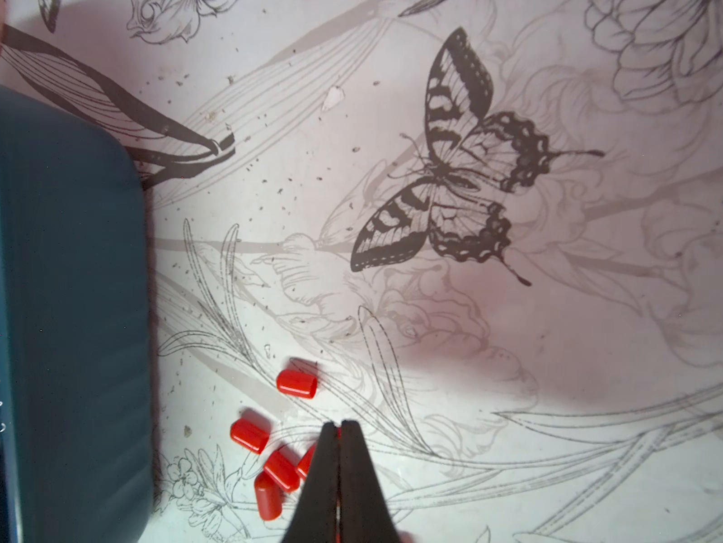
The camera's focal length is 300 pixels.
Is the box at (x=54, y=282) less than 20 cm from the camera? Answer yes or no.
yes
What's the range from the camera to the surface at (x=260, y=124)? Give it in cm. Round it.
roughly 14 cm
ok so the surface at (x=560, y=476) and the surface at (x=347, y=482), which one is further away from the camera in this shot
the surface at (x=560, y=476)
